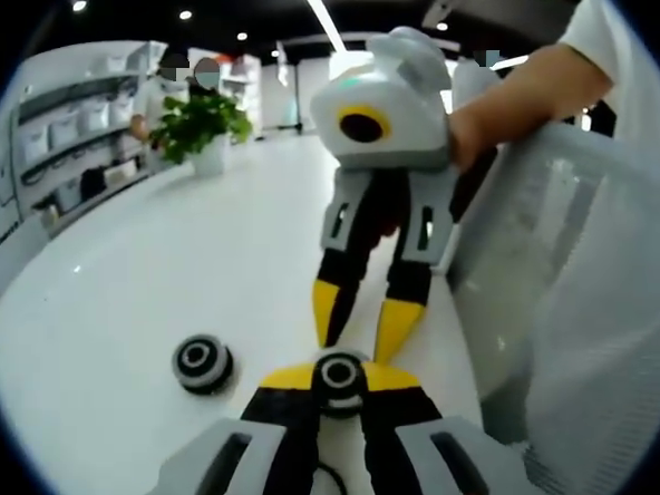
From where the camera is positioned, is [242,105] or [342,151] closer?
[342,151]

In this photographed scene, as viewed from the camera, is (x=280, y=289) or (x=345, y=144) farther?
(x=280, y=289)

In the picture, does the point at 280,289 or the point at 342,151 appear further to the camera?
the point at 280,289

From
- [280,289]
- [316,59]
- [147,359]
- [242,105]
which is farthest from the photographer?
[316,59]

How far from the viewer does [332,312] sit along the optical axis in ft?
0.478

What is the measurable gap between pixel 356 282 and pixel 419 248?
5.4 cm

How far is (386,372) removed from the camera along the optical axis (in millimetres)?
94

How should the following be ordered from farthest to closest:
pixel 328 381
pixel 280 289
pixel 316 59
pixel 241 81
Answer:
pixel 316 59, pixel 241 81, pixel 280 289, pixel 328 381

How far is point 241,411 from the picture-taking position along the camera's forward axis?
0.361 feet

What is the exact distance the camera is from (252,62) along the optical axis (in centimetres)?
344.6

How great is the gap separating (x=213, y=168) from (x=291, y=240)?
1.905ft

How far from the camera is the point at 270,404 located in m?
0.067

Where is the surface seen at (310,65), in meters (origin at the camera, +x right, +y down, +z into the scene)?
(-0.443, -3.949, 4.025)

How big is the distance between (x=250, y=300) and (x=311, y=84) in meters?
5.391

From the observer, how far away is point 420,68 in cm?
8.8

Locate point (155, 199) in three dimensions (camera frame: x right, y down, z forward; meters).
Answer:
(-0.503, -0.143, 0.541)

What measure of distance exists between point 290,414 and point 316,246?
0.216m

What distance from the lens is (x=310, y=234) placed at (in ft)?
0.973

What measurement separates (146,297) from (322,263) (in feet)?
0.662

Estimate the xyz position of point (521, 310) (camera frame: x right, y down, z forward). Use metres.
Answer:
(0.145, 0.047, 0.133)

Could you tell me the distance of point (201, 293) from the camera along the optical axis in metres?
0.204

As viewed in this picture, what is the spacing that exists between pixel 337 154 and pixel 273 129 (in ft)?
6.528

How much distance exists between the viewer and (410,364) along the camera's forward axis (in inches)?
5.45
